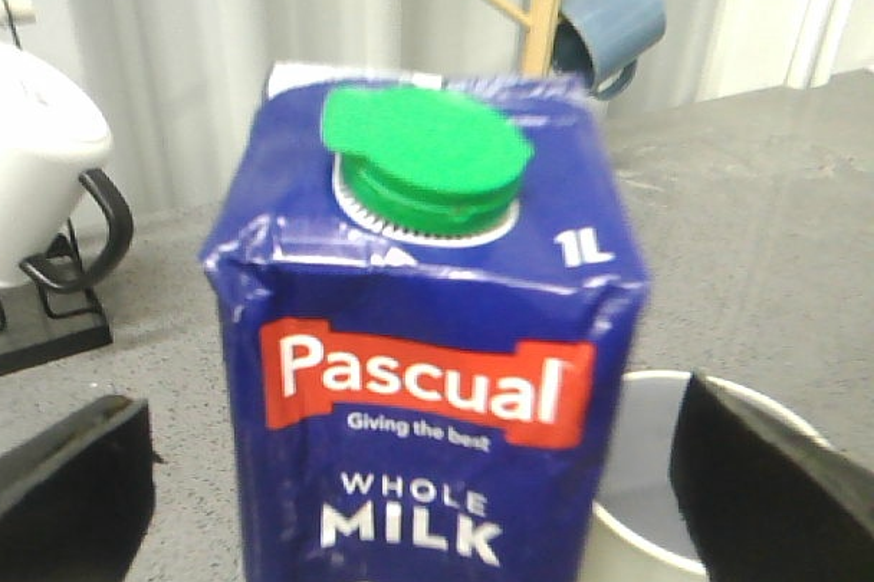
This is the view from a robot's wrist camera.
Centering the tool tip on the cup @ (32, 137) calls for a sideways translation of 16.4 cm to the left.
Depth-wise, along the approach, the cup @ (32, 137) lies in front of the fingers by 22.1 cm.
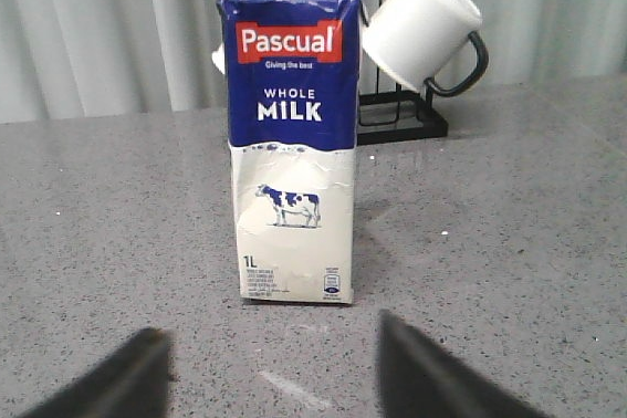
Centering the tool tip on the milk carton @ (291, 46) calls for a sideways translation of 1.2 cm to the right.
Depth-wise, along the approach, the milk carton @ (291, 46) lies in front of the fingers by 20.0 cm.
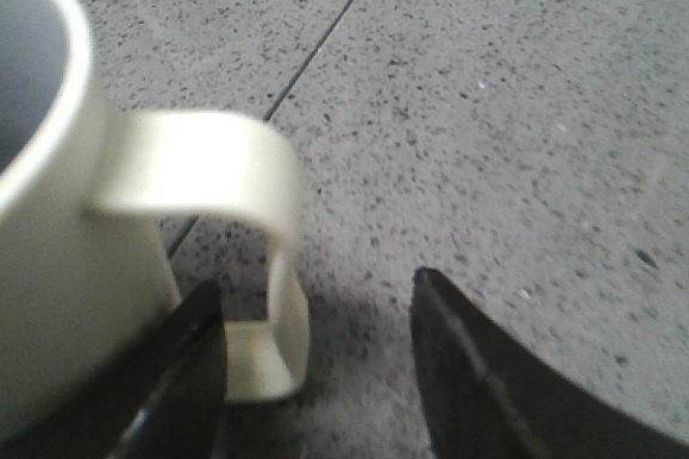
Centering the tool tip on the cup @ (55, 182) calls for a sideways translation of 2.7 cm to the left.
